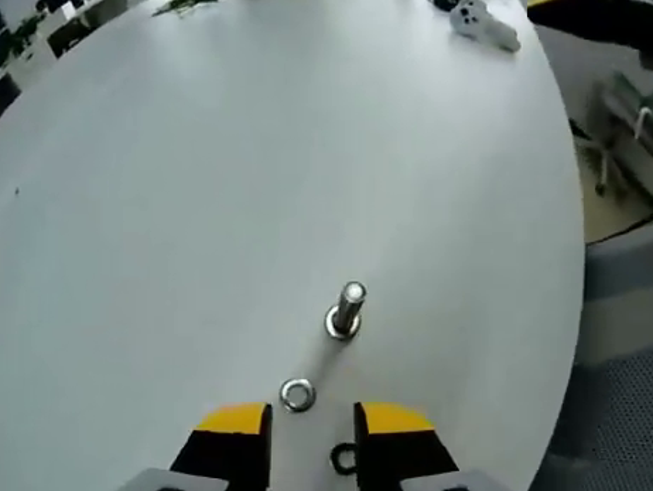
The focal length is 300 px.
<question>How far is the point at column 65, row 314 from where the picture was taken in inches? No need to be exact. Leave out the unit.</question>
<answer>6</answer>
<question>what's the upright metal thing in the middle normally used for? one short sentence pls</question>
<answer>it looks like a bolt, which is normally used to fasten parts together.</answer>
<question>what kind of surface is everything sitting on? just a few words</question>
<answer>a smooth white tabletop</answer>
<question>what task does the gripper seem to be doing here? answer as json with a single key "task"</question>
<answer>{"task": "picking up small rings, likely to put them on the upright metal bolt"}</answer>
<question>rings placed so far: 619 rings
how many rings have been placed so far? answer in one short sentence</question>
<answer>619 rings have been placed so far.</answer>
